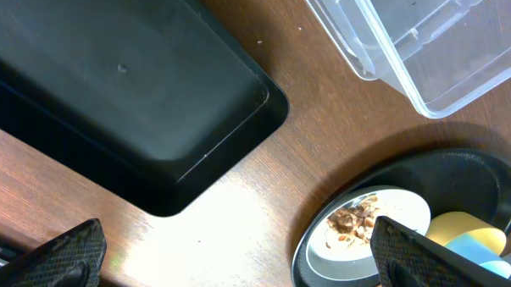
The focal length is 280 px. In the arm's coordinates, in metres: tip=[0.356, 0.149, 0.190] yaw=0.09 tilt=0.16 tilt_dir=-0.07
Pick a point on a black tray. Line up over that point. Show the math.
Black tray: at (458, 177)
Going straight down, the gripper lands at: (209, 75)
Gap right in the picture ≈ 0.347 m
Gap up in the picture ≈ -0.156 m
Picture right, in the arm's axes = (cos(yaw), sin(yaw)) = (cos(0.09), sin(0.09)) = (0.996, 0.090)
Picture up, in the arm's axes = (-sin(yaw), cos(yaw)) = (-0.090, 0.996)
Move = gap right * picture right + gap up * picture up = 0.347 * (0.996, 0.090) + (-0.156) * (-0.090, 0.996) = (0.360, -0.124) m
Target = tip + move = (0.356, 0.149) + (0.360, -0.124) = (0.716, 0.025) m
Length of the move = sqrt(0.360^2 + (-0.124)^2) = 0.381 m
Already lined up (within 0.02 m)? 0.381 >= 0.02, so no
